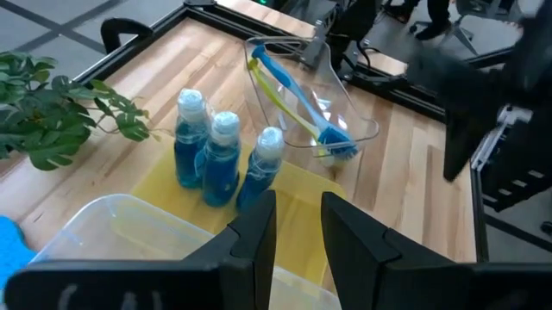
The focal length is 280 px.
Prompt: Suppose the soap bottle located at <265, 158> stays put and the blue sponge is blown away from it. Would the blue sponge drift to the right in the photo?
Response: no

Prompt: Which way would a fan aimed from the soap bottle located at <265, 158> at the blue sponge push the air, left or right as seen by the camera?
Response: left

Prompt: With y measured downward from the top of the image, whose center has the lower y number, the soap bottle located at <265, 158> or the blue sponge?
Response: the soap bottle

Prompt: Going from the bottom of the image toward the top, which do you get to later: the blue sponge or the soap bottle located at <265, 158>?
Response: the soap bottle

